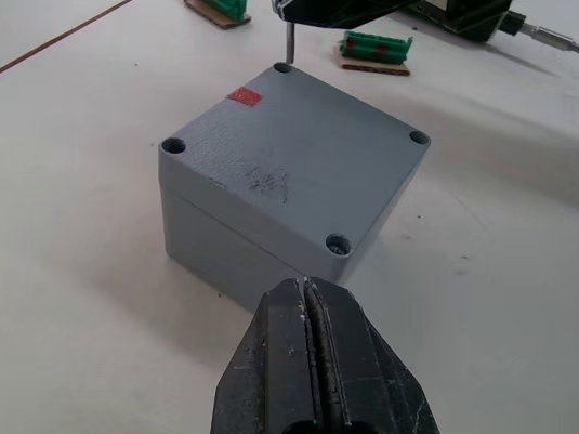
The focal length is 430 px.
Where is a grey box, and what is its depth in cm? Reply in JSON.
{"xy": [286, 178], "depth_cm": 13.9}
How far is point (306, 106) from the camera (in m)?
0.165
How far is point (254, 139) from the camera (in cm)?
14.9
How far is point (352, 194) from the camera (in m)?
0.138
